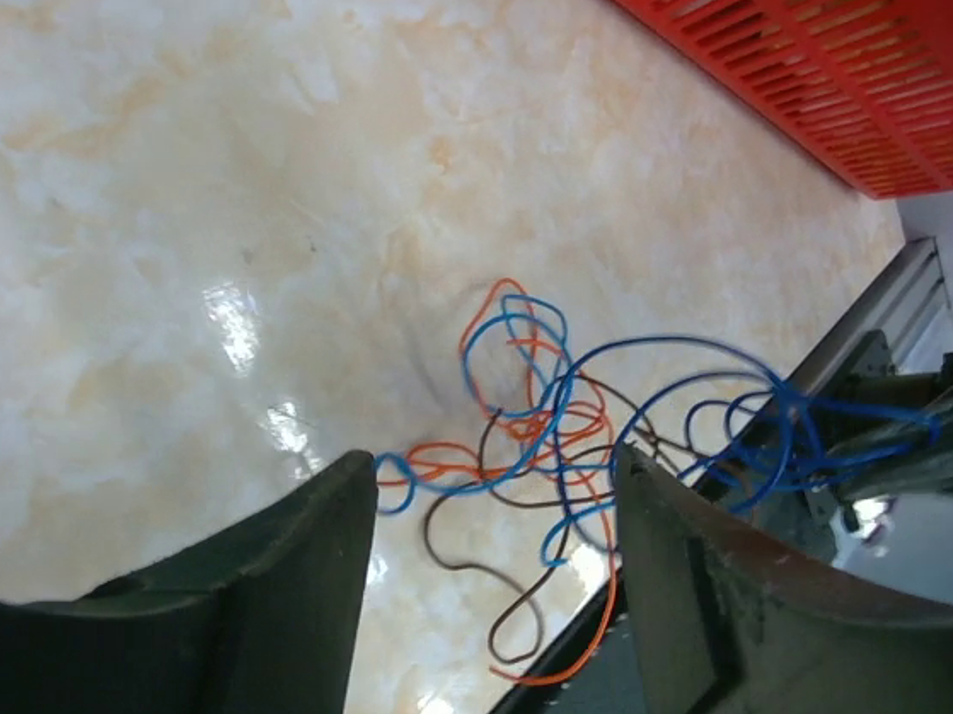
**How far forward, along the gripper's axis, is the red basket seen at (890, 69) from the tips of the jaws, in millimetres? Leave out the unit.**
293

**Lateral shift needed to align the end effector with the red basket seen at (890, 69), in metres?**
0.223 right

